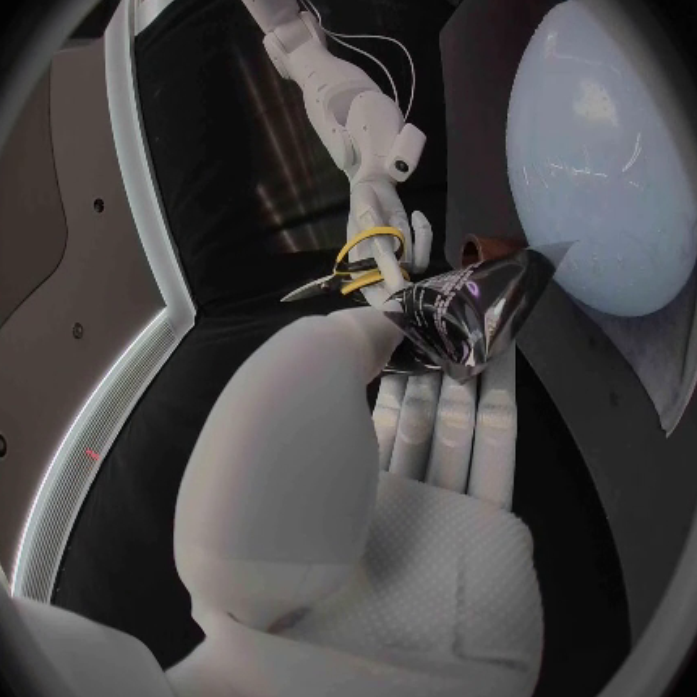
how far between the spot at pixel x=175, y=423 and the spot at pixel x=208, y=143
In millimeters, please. roughly 1122 millimeters
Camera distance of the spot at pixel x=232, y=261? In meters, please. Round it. roughly 1.19 meters
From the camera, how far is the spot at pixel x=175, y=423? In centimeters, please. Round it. roughly 76 centimeters
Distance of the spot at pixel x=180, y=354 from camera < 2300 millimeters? yes
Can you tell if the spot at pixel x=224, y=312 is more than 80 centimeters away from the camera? yes
